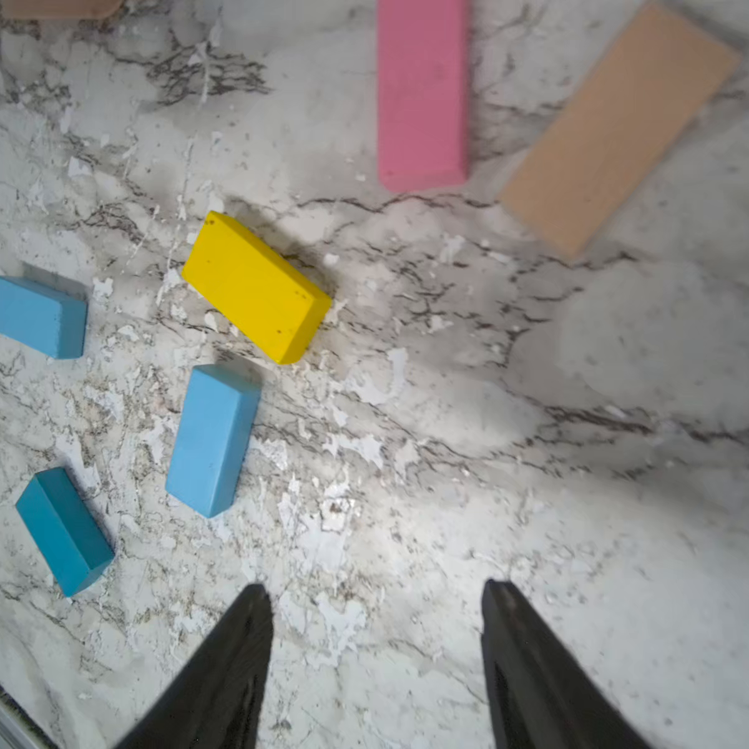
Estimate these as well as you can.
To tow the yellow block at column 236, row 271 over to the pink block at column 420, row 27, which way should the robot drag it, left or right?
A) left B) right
B)
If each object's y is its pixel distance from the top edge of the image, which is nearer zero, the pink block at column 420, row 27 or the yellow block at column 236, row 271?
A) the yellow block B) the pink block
B)
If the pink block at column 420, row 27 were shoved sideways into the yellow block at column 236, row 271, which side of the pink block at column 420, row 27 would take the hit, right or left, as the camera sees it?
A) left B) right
A)
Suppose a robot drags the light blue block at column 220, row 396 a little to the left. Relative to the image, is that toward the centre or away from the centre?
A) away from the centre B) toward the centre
A)
